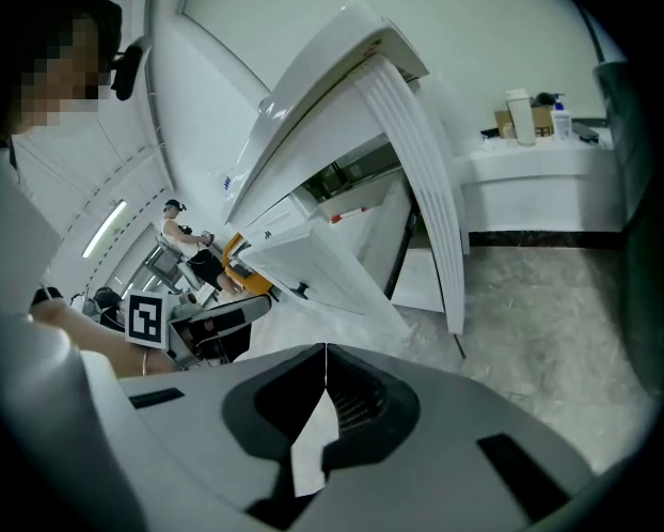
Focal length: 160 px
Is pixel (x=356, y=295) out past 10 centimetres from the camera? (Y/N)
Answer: Y
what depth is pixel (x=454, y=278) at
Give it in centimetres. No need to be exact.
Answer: 31 centimetres
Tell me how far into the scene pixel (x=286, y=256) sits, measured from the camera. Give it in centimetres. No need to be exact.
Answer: 17 centimetres
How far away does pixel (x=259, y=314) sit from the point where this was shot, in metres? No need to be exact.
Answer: 0.19 metres
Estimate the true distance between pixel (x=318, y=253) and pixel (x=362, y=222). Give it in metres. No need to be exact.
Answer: 0.24 metres
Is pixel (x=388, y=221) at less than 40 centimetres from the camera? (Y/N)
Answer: Y
